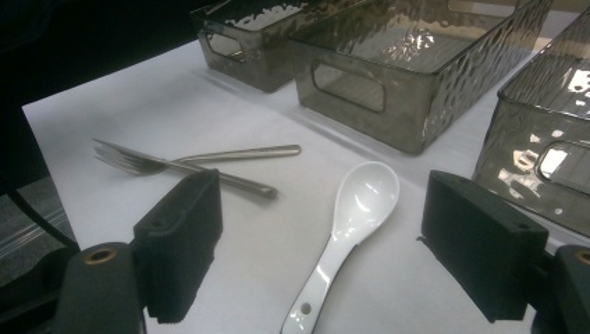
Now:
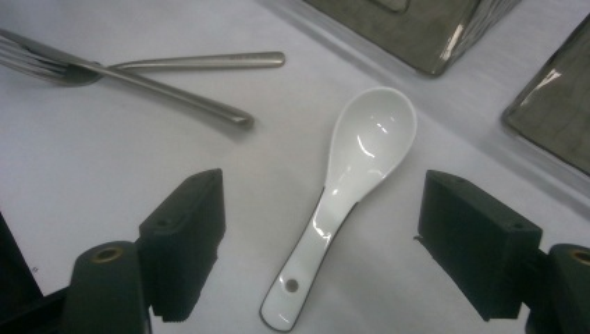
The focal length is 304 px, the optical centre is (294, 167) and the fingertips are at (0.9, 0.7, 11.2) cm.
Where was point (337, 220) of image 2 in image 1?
[341, 257]
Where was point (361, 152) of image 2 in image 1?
[359, 208]
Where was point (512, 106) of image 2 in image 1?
[476, 170]
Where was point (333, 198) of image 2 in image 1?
[338, 242]
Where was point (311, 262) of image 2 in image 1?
[321, 288]
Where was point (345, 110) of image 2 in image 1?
[345, 179]
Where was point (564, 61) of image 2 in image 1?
[496, 134]
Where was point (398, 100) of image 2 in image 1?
[384, 170]
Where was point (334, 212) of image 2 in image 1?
[339, 252]
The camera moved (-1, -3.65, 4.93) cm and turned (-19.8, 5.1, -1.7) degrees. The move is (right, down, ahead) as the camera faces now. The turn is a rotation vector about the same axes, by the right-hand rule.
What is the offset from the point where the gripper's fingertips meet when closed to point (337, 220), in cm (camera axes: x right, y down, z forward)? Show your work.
Match in image 1: (341, 257)
Lens distortion: small
Without the rotation = (341, 257) rotated by (19.8, -5.1, 1.7) degrees = (311, 150)
Parallax in y = 150 - 220 = -70 px
Pixels from centre = 150 - 167 = -17 px
Depth = (focal length · move down - pixels from centre · move ahead) / parallax = (304 · (-3.65) - (-17) · 4.93) / (-70) = (-1109.6 - (-83.81)) / (-70) = -1025.79 / (-70) = 14.7 cm
Right of the camera = (x - centre x) · depth / focal length = (337 - 294) · 14.7 / 304 = 2.1 cm
Down from the camera = (y - centre y) · depth / focal length = (220 - 167) · 14.7 / 304 = 2.6 cm
Offset = (right, down, depth) - fingertips = (2.1, 2.6, 14.7) - (0.9, 0.7, 11.2) = (1.2, 1.9, 3.5) cm
If I closed now, would that point be between the fingertips? no
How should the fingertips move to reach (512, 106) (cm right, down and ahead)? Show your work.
Match in image 1: (476, 170)
Lens distortion: small
Without the rotation = (476, 170) rotated by (19.8, -5.1, 1.7) degrees = (451, 69)
Parallax in x = 451 - 512 = -61 px
Pixels from centre = 451 - 294 = 157 px
Depth = (focal length · move right - pixels from centre · move ahead) / parallax = (304 · (-1) - 157 · 4.93) / (-61) = (-304 - 774.01) / (-61) = -1078.01 / (-61) = 17.7 cm
Right of the camera ≈ 12.9 cm
Down from the camera ≈ -3.6 cm
Offset = (right, down, depth) - fingertips = (12.9, -3.6, 17.7) - (0.9, 0.7, 11.2) = (12.0, -4.3, 6.5) cm
If I closed now, would that point be between the fingertips? no
